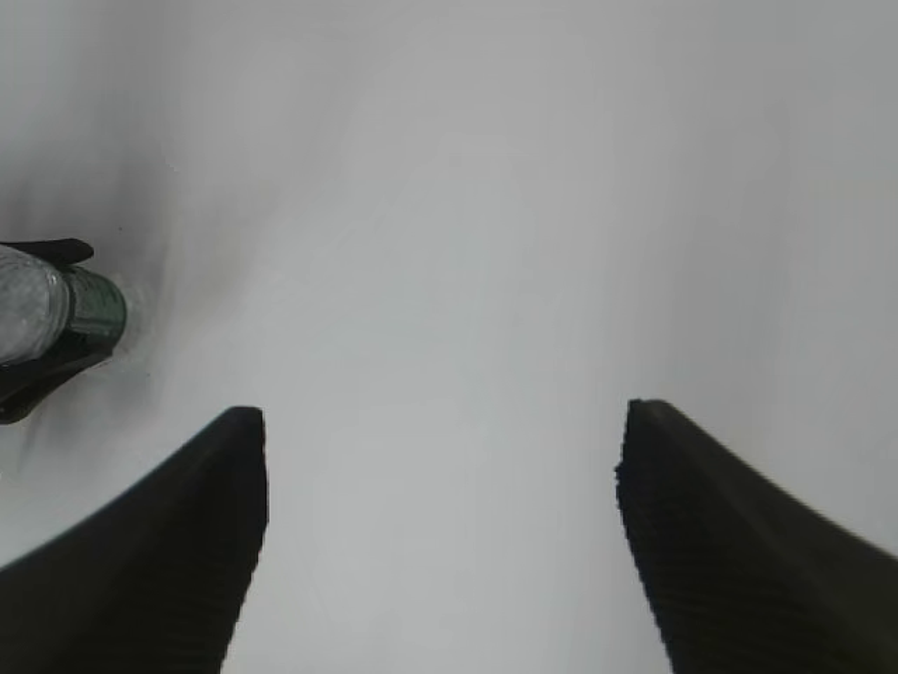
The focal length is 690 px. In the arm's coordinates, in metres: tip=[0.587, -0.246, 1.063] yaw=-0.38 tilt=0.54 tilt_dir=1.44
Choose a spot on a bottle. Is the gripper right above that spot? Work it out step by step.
Bottle: pixel (63, 311)
Spot straight below the gripper: (507, 399)
Gap right in the picture: about -0.218 m
Gap up in the picture: about 0.049 m
Picture right, in the arm's axes = (cos(yaw), sin(yaw)) = (cos(-0.38), sin(-0.38)) = (0.929, -0.371)
Picture up, in the arm's axes = (-sin(yaw), cos(yaw)) = (0.371, 0.929)
Move = gap right * picture right + gap up * picture up = -0.218 * (0.929, -0.371) + 0.049 * (0.371, 0.929) = (-0.184, 0.126) m
Goal = tip + move = (0.587, -0.246) + (-0.184, 0.126) = (0.403, -0.120) m
Length of the move = sqrt((-0.184)^2 + 0.126^2) = 0.223 m
Lined up (within 0.02 m)? 0.223 >= 0.02, so no
